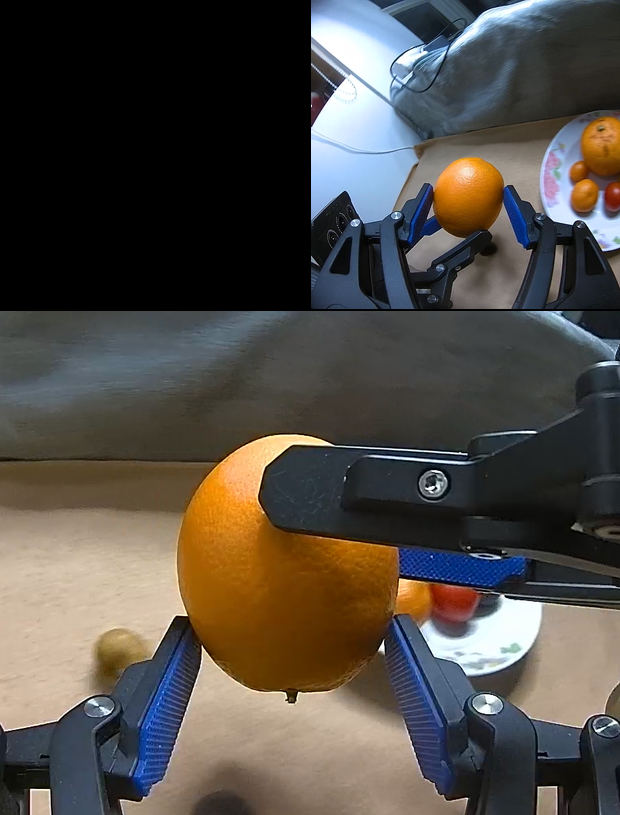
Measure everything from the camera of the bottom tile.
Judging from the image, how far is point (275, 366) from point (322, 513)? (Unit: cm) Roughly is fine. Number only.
18
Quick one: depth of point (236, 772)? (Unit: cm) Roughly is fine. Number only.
17
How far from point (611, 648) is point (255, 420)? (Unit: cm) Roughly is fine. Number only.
33
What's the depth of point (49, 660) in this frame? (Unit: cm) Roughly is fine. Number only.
17
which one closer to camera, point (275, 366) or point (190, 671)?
point (190, 671)
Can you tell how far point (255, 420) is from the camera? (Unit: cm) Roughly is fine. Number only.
25
